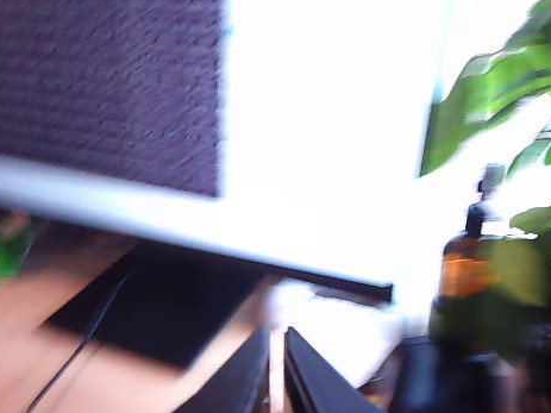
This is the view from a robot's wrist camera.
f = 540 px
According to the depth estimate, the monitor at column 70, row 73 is four hundred eighty-seven millimetres from the camera.
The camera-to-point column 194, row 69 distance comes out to four hundred thirty-five millimetres.
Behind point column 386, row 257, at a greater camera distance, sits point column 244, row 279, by two hundred seventeen millimetres.
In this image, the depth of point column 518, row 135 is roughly four hundred sixty-three millimetres.
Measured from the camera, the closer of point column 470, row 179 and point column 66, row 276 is point column 470, row 179.
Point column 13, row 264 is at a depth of six hundred fifty-seven millimetres.
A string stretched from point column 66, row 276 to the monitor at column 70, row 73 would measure two hundred seventy millimetres.
